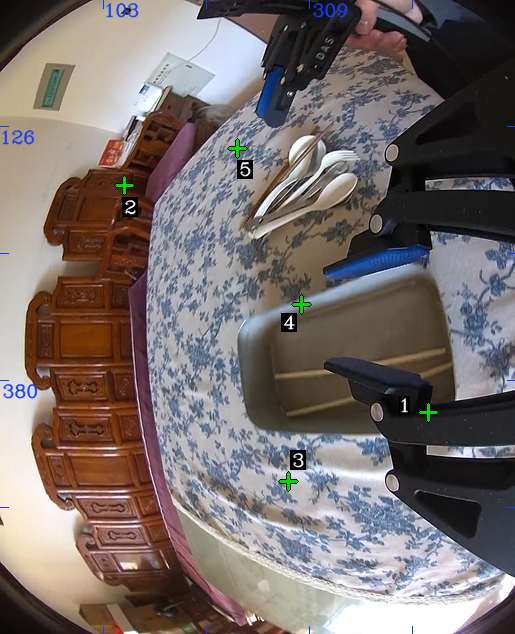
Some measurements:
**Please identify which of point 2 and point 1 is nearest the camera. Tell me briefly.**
Point 1, I think.

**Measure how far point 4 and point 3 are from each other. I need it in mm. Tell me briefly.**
Best guess: 234 millimetres.

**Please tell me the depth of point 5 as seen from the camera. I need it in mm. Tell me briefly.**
I'd estimate 410 millimetres.

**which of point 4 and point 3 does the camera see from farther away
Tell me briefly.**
I'd go with point 3.

